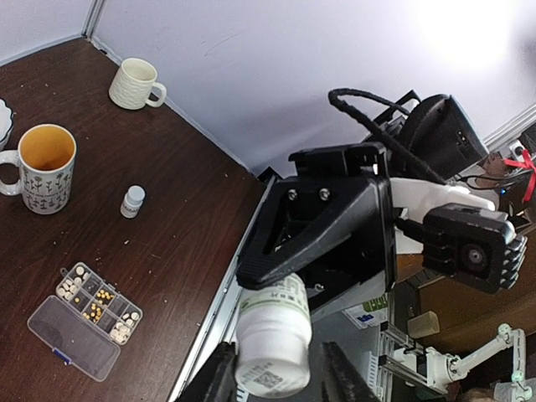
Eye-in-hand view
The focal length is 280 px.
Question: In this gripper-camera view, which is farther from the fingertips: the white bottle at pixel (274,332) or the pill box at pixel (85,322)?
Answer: the pill box

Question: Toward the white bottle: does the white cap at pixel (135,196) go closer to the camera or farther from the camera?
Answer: closer

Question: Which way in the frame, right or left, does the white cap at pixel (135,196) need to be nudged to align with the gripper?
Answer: right

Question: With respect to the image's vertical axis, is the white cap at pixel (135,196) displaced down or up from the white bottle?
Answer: up

